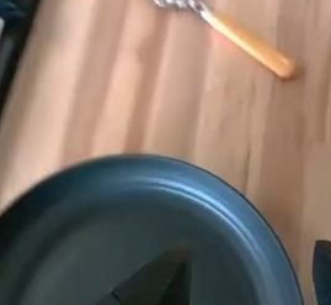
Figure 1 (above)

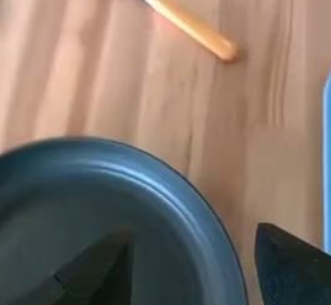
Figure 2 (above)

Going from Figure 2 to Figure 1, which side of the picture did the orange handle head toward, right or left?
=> right
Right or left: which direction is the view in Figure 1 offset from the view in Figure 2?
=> left
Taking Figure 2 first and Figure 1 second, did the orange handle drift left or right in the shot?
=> right
